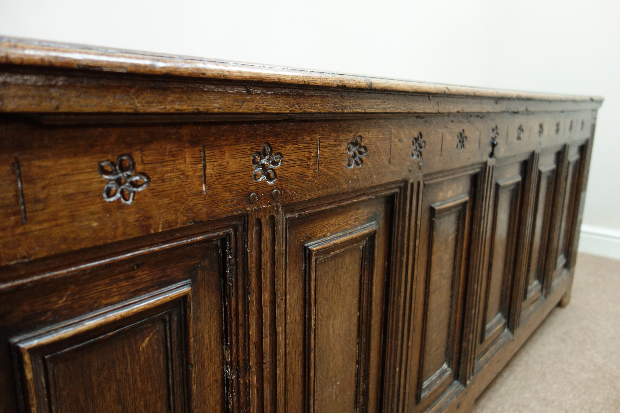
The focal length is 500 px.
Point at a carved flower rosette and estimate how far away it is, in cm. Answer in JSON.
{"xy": [121, 179], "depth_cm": 44.6}
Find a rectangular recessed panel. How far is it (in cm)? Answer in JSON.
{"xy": [442, 294], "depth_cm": 99.9}
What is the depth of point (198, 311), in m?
0.535
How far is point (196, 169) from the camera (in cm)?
49.3
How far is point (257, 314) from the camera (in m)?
0.584
